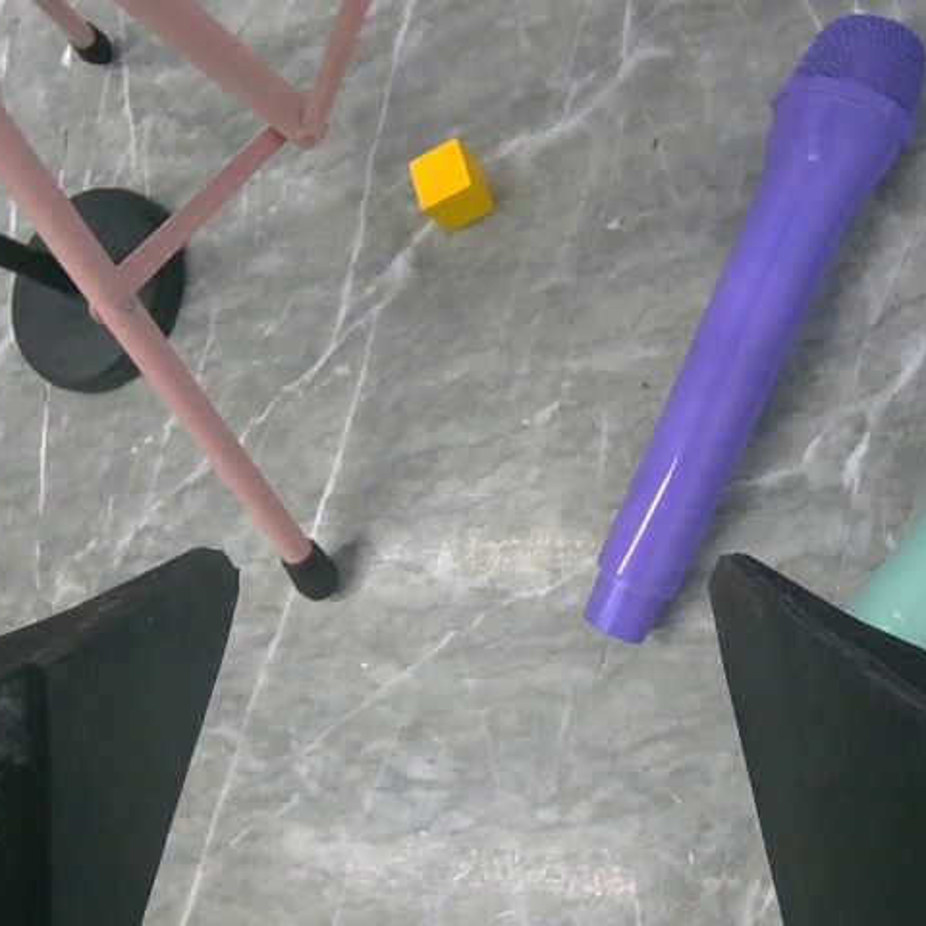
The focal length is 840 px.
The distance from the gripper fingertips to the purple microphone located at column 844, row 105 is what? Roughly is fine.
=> The straight-line distance between the gripper tips and the purple microphone located at column 844, row 105 is 224 mm.
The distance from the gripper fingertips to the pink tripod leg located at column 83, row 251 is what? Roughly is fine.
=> The straight-line distance between the gripper tips and the pink tripod leg located at column 83, row 251 is 186 mm.
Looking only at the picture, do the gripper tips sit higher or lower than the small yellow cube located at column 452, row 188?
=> The gripper tips are lower in the picture.
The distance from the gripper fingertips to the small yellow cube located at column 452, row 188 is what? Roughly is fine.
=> The straight-line distance between the gripper tips and the small yellow cube located at column 452, row 188 is 248 mm.
